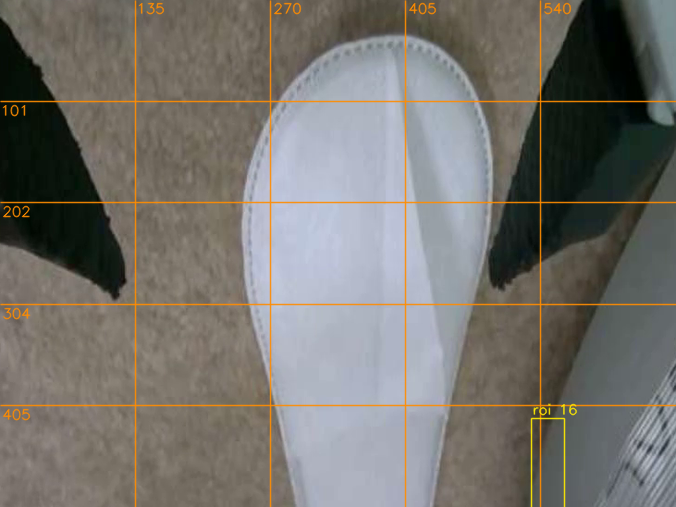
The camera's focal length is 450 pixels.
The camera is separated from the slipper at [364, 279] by 19.1 centimeters.
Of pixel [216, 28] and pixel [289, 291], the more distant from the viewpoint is pixel [289, 291].
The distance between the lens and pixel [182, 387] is 21.4 centimeters.
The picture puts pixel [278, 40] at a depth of 16.0 centimeters.
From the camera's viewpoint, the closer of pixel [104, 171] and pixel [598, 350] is pixel [104, 171].
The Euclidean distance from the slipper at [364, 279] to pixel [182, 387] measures 9.7 centimeters.
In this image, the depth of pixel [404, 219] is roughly 17.9 centimeters.
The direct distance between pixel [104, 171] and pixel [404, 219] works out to 11.3 centimeters.
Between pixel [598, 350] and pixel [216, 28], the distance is 19.3 centimeters.
